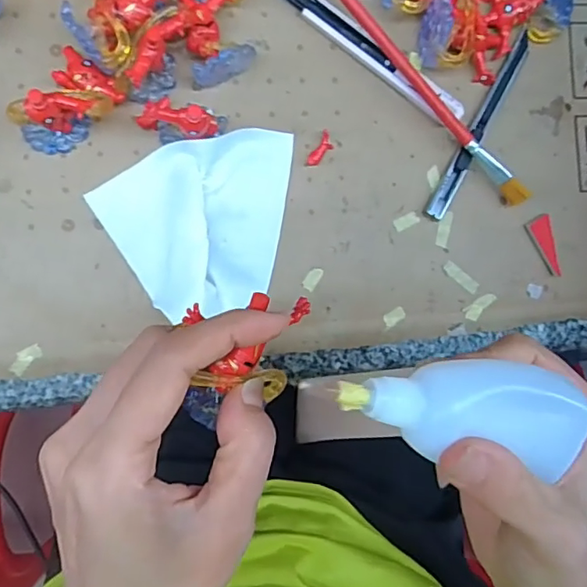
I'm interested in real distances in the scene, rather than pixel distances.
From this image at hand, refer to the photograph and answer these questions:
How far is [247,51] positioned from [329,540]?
1.058ft

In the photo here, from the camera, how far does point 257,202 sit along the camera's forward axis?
0.32m

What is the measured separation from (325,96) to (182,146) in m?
0.09

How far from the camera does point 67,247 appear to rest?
306 millimetres

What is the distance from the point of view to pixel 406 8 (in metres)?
0.31

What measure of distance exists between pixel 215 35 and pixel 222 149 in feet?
0.20

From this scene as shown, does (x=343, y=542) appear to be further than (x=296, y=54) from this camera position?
Yes

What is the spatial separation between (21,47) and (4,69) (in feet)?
0.05

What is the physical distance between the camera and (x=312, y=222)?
0.32 metres

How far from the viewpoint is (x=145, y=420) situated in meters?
0.17

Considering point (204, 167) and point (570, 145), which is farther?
point (570, 145)

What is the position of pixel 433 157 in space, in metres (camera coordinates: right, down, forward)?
(0.087, -0.085, 0.333)

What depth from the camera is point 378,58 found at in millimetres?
323

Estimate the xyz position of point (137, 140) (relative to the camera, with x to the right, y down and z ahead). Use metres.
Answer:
(-0.090, -0.088, 0.310)

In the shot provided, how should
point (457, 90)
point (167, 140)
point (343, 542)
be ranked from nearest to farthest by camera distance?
point (167, 140) → point (457, 90) → point (343, 542)

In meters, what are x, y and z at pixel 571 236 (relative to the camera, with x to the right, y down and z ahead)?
(0.180, -0.037, 0.347)

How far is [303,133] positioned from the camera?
32.2cm

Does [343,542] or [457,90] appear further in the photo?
[343,542]

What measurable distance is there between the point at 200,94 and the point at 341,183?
99 millimetres

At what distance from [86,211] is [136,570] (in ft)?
0.67

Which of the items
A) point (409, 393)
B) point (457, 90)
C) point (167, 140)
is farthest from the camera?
point (457, 90)

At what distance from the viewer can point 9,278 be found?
12.00 inches

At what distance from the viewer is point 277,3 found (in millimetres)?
320
